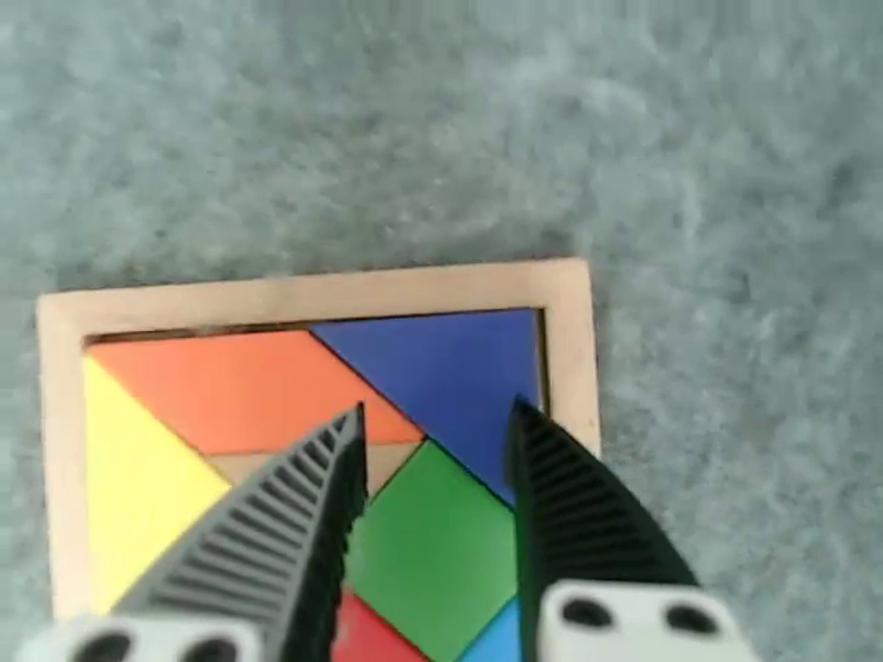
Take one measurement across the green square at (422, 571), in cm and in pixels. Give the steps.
True span ≈ 3.5 cm
Edge pixels: (382, 617), (492, 494)
Span in pixels = √((492 − 382)² + (617 − 494)²) = 165 px
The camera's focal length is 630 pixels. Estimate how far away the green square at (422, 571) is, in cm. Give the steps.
Depth = focal length × true span / span in pixels = 630 × 3.5 / 165 = 13.4 cm
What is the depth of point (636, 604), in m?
0.074
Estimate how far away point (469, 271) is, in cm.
13.5
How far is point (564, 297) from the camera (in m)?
0.133
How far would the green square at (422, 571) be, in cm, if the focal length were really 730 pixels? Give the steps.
Depth = focal length × true span / span in pixels = 730 × 3.5 / 165 = 15.5 cm
